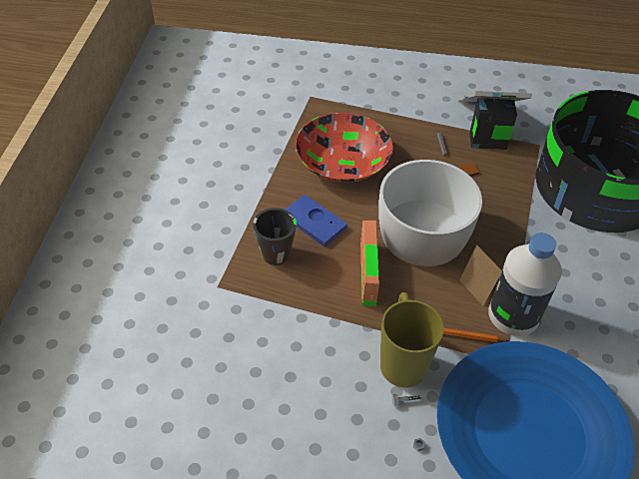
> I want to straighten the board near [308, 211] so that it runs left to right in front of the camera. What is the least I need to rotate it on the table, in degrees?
43 deg
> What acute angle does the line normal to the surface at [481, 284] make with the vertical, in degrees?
78 deg
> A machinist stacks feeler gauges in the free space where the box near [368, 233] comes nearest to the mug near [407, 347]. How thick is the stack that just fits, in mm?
35 millimeters
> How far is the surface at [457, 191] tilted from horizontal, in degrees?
85 deg
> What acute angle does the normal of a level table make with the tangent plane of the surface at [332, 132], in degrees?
46 deg
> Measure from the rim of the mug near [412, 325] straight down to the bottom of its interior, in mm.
89 millimeters
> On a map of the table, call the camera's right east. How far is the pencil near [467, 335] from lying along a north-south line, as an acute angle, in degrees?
82 deg
